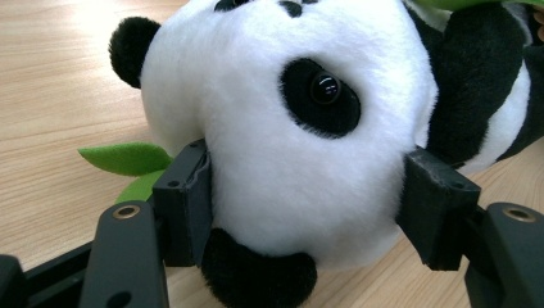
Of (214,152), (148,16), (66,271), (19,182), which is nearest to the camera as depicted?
(66,271)

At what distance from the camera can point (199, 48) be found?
10.4cm

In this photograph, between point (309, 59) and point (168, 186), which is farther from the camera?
point (309, 59)

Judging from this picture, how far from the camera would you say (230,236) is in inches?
3.35

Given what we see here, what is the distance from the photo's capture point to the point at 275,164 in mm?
89

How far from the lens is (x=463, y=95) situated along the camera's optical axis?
102 millimetres

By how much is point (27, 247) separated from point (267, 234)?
106 mm

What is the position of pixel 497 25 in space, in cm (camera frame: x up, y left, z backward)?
(4.6, -8.0, -9.8)

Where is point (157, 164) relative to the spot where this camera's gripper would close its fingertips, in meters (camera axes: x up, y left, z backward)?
(-0.003, 0.058, -0.004)

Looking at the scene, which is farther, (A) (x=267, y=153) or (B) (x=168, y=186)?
(A) (x=267, y=153)

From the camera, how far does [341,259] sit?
0.334ft

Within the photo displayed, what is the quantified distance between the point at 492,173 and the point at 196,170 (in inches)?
10.31

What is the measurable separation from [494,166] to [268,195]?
25.1 centimetres

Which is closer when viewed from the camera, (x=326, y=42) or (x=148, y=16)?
(x=326, y=42)

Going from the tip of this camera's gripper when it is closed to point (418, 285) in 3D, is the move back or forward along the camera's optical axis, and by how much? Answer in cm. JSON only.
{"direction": "forward", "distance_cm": 4.3}

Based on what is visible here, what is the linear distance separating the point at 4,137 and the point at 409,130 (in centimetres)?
19.2

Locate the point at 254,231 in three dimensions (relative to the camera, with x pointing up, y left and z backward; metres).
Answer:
(-0.025, 0.006, -0.089)

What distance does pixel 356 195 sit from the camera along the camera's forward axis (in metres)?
0.092

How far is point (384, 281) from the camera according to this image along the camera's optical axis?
5.92 inches

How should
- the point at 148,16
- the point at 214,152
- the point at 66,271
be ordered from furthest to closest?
the point at 148,16 → the point at 214,152 → the point at 66,271

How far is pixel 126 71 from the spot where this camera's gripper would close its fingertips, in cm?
9.5

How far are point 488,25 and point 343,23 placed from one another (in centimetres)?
5.5

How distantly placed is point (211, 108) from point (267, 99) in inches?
0.85

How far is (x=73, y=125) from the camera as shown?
0.523ft

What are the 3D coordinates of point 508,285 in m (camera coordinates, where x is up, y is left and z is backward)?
(-0.024, -0.043, -0.050)

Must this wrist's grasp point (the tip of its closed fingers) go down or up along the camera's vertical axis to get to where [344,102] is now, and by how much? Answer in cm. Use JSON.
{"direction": "up", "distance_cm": 1.9}

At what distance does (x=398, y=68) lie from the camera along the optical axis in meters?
0.093
